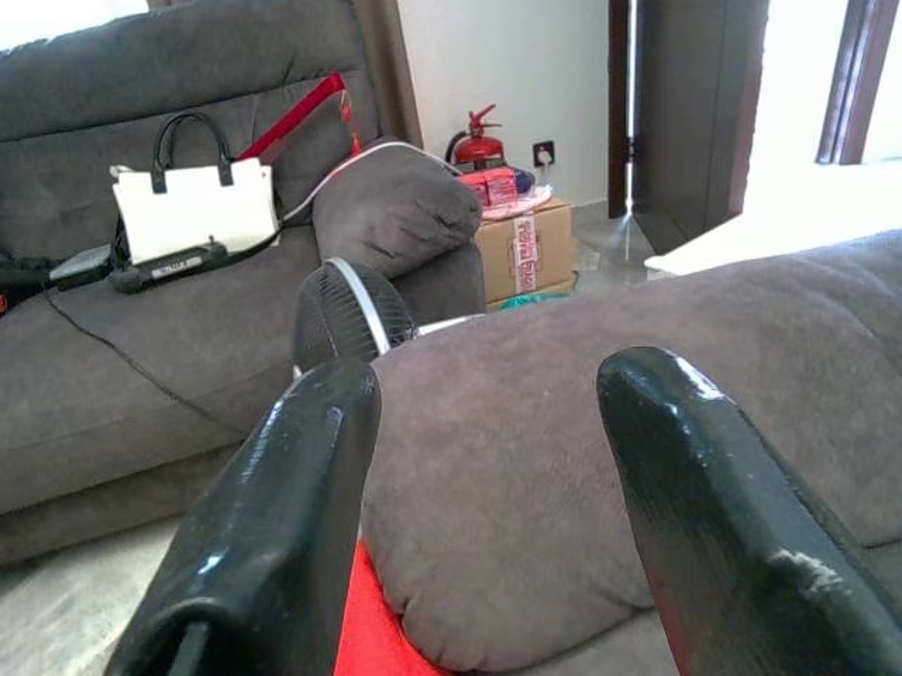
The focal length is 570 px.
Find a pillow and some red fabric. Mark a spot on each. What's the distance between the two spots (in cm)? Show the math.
Pillow: at (396, 210), depth ≈ 88.9 cm
Red fabric: at (374, 648), depth ≈ 37.5 cm
Offset across the image ≈ 39.8 cm
Depth offset = 88.9 − 37.5 = 51.4 cm
Total distance = √(offset across the image² + depth offset²) = √(39.8² + 51.4²) = 65.0 cm
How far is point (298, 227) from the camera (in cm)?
126.1
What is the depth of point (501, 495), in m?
0.39
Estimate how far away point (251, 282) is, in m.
0.99
